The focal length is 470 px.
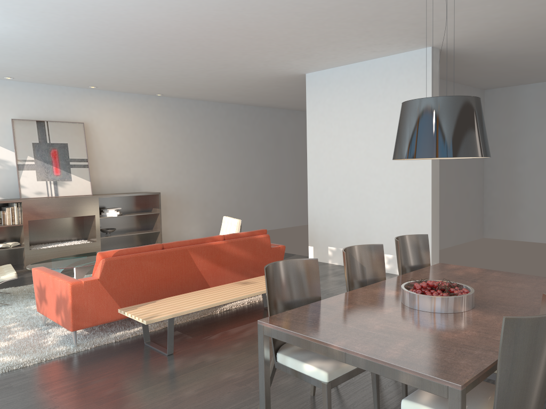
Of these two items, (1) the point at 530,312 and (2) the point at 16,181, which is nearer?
(1) the point at 530,312

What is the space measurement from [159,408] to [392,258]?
15.0 feet

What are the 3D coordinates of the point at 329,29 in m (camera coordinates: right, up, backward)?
(0.64, 1.96, -5.39)

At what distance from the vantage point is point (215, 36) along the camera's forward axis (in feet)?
18.4

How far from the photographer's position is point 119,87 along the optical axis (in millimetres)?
8750

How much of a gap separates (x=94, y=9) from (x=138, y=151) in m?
5.19

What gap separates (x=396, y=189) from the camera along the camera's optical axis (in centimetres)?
678

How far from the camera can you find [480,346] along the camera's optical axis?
220 centimetres

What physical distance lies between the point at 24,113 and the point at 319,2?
19.5 ft

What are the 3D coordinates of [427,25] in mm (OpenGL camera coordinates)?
(1746, 1975, -5329)

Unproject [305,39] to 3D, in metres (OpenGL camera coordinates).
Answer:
(0.40, 1.98, -5.81)

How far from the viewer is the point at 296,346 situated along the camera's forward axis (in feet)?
9.41

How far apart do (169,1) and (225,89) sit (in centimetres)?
480

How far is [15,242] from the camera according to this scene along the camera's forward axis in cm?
761

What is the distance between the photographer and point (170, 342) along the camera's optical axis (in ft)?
13.1

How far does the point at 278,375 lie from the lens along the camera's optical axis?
357 cm

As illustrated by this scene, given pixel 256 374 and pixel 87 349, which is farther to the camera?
pixel 87 349

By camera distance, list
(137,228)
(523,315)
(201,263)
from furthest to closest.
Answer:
(137,228)
(201,263)
(523,315)

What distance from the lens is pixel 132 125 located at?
9515 mm

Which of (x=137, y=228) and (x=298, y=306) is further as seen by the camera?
(x=137, y=228)

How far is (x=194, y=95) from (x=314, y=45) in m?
4.42

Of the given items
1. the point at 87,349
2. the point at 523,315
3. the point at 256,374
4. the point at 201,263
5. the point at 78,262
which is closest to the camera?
the point at 523,315

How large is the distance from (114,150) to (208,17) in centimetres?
507
